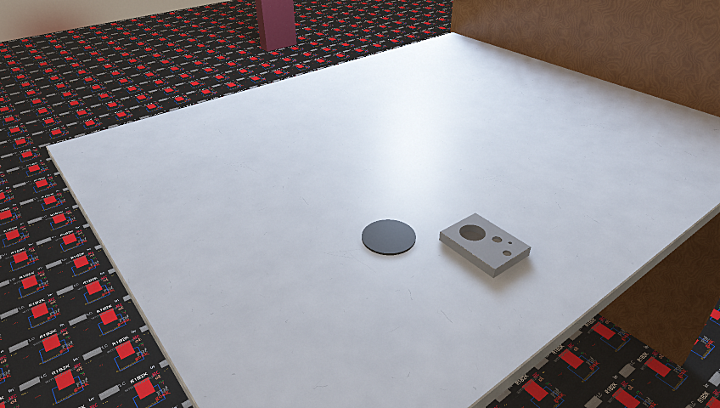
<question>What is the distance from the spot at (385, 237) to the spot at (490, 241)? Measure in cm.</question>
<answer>16.6 centimetres</answer>
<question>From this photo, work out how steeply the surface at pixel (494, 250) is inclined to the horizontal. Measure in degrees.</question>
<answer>0°</answer>
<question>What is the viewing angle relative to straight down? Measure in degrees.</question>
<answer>55°</answer>
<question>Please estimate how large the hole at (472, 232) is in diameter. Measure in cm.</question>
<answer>4.2 centimetres</answer>
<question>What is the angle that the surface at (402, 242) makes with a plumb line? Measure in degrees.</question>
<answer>90°</answer>
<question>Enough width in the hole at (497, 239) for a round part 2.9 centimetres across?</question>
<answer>No</answer>
